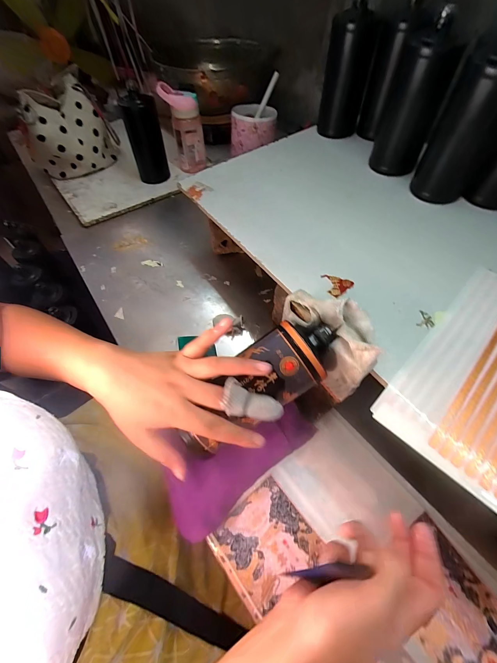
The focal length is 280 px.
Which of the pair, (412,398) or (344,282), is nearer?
(412,398)

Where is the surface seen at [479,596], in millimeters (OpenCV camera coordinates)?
(248, 285, 301)

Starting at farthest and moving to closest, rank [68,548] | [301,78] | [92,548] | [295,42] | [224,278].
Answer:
[301,78], [295,42], [224,278], [92,548], [68,548]

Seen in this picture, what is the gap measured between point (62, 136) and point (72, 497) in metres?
0.756

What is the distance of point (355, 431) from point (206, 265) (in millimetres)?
397

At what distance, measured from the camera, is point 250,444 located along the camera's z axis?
0.272m

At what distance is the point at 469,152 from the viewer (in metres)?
0.401

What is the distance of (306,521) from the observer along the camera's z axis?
0.337 m

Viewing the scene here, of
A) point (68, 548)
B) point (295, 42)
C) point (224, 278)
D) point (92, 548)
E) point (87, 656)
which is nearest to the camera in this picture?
point (68, 548)

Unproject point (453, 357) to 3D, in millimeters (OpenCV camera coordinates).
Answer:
(227, 29, 310)

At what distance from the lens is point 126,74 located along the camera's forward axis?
0.914m

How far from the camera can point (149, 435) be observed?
0.273 meters

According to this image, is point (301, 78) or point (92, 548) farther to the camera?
point (301, 78)

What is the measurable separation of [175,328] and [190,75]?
60.0cm

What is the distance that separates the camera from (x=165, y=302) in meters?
0.518

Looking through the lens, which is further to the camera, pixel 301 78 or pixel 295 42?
pixel 301 78

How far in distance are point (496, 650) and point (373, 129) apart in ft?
2.508

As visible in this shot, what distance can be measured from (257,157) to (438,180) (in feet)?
1.028

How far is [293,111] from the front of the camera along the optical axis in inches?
33.23

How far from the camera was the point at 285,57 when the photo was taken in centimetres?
66.5

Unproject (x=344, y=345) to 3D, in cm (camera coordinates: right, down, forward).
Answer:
(10.2, 1.5, 29.7)

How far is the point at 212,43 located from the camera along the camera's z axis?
0.764 metres

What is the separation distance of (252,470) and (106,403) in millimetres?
183
